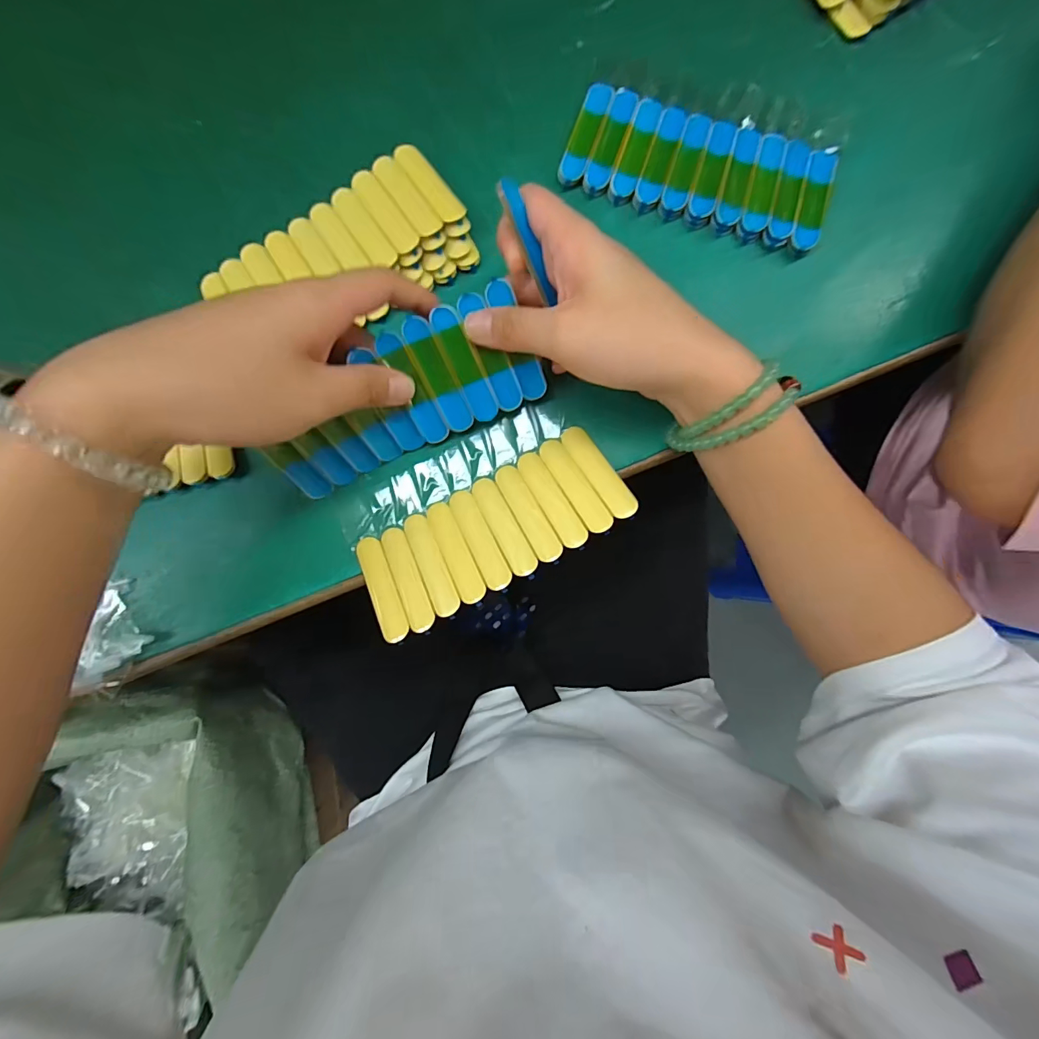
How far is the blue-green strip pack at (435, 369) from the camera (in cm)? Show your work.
Edge pixels: (280, 471), (533, 358)
Physical span ≈ 14.8 cm
Span in pixels = sqrt((533 - 280)^2 + (471 - 358)^2) = 277 px
Focal length ≈ 460 px
Distance from the camera = focal length * physical span / span in pixels = 460 * 14.8 / 277 = 24.6 cm
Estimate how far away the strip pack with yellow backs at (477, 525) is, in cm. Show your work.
Edge pixels: (364, 581), (601, 451)
Physical span ≈ 15.3 cm
Span in pixels = sqrt((601 - 364)^2 + (581 - 451)^2) = 270 px
Distance from the camera = focal length * physical span / span in pixels = 460 * 15.3 / 270 = 26.1 cm
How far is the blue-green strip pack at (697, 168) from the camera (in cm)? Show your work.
Edge pixels: (572, 126), (829, 202)
Physical span ≈ 15.7 cm
Span in pixels = sqrt((829 - 572)^2 + (202 - 126)^2) = 268 px
Distance from the camera = focal length * physical span / span in pixels = 460 * 15.7 / 268 = 26.9 cm
